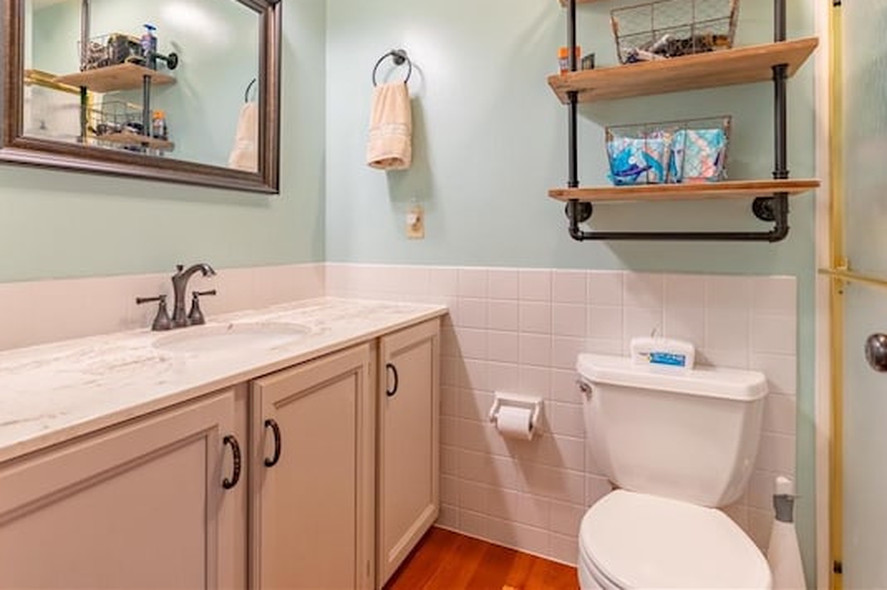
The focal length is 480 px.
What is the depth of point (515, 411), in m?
1.70
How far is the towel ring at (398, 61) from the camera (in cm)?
196.0
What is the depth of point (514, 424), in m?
1.64
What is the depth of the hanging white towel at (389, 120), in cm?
186.3
